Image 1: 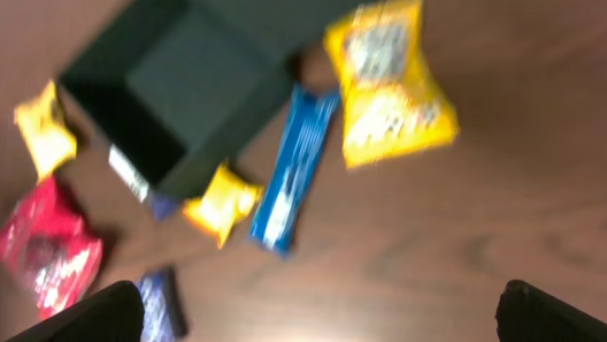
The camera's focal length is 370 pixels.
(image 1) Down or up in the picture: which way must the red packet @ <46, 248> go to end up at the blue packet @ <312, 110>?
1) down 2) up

2

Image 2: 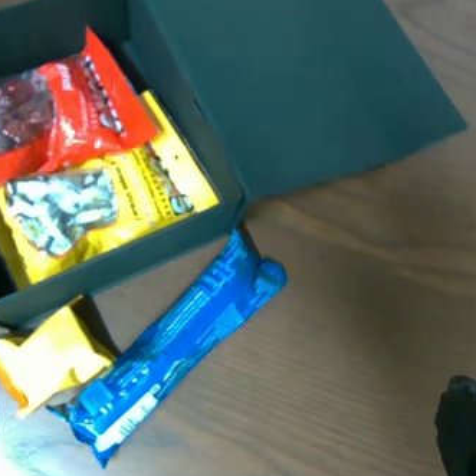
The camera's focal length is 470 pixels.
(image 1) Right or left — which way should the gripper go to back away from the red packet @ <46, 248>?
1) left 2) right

2

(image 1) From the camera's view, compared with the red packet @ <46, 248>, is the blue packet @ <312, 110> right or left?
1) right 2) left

1

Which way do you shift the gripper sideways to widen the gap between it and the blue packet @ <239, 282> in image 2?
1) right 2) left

2

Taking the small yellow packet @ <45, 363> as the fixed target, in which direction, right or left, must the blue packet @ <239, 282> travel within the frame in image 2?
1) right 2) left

2

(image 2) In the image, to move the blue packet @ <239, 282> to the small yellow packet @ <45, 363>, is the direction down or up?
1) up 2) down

2

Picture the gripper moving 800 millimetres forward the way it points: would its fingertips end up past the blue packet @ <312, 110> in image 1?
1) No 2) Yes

2

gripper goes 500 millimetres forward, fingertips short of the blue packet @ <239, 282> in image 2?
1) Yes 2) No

2

